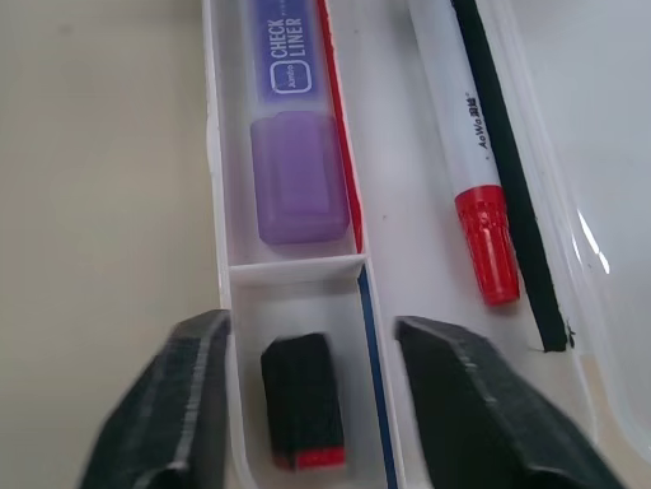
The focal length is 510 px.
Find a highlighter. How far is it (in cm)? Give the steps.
Position in the image: (293, 161)
Opposite edges: (248, 108), (331, 100)
Size in the image = √((331 − 248)² + (108 − 100)²) = 83 px
Real size ≈ 2.4 cm
Depth = focal length × real size ÷ size in the image = 510 × 2.4 ÷ 83 = 14.7 cm
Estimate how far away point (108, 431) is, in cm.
6.4
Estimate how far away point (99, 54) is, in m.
0.16
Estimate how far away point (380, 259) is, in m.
0.14
